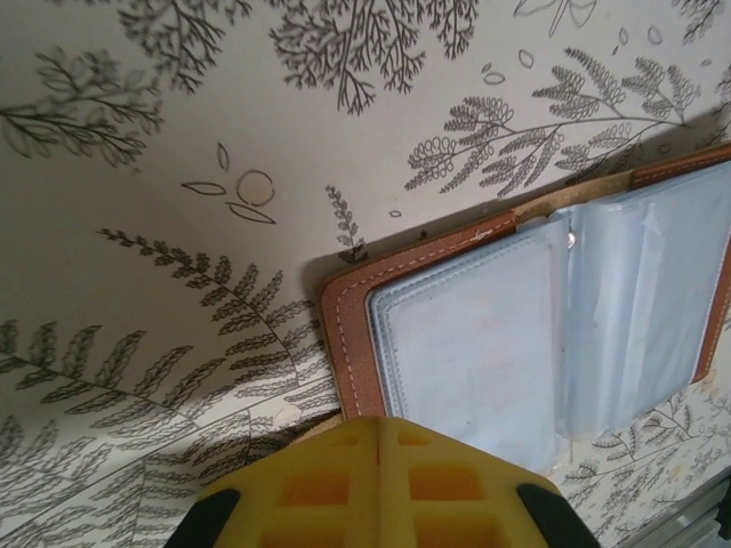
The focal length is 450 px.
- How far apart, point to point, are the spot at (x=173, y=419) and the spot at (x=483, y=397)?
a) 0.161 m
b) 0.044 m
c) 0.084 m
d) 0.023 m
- c)
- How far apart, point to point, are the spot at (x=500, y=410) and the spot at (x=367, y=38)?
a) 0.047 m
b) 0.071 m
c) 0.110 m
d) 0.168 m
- c)
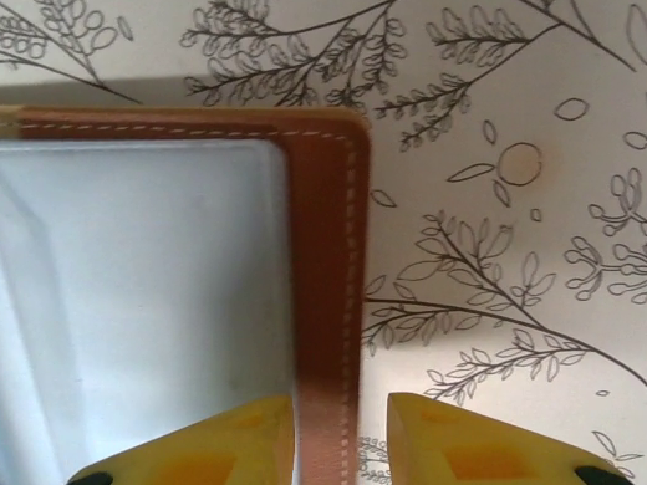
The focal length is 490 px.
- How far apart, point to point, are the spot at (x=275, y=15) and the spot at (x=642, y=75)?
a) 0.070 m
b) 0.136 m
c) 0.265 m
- a)
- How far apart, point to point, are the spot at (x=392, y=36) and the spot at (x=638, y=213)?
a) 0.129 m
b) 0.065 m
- b)
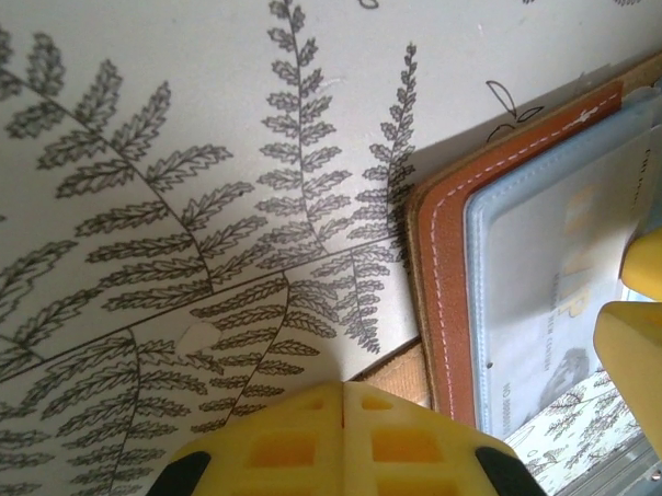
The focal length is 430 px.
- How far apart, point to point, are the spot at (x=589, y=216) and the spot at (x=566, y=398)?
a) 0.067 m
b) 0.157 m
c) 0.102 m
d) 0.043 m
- c)
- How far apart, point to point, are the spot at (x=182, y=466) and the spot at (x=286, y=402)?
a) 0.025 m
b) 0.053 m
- a)
